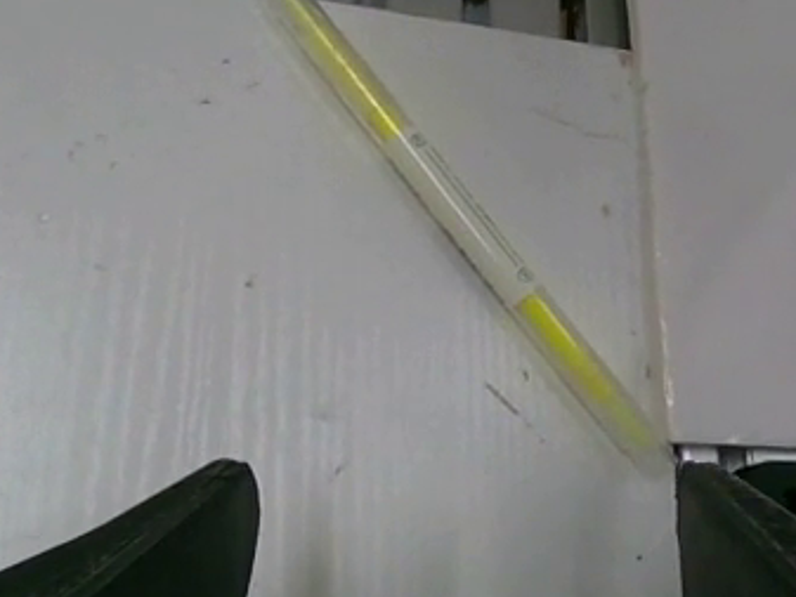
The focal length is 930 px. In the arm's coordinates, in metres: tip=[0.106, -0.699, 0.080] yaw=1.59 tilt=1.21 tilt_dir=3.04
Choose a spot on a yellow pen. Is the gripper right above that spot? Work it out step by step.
Yellow pen: at (286, 1)
Where the gripper would land: (400, 524)
Error right in the picture ≈ -0.033 m
Error up in the picture ≈ 0.117 m
Picture right, in the arm's axes = (cos(yaw), sin(yaw)) = (cos(1.59), sin(1.59)) = (-0.019, 1.000)
Picture up, in the arm's axes = (-sin(yaw), cos(yaw)) = (-1.000, -0.019)
Move = error right * picture right + error up * picture up = -0.033 * (-0.019, 1.000) + 0.117 * (-1.000, -0.019) = (-0.116, -0.035) m
New position = tip + move = (0.106, -0.699) + (-0.116, -0.035) = (-0.010, -0.734) m
Length of the move = sqrt((-0.116)^2 + (-0.035)^2) = 0.121 m
Lined up (within 0.02 m)? 0.121 >= 0.02, so no
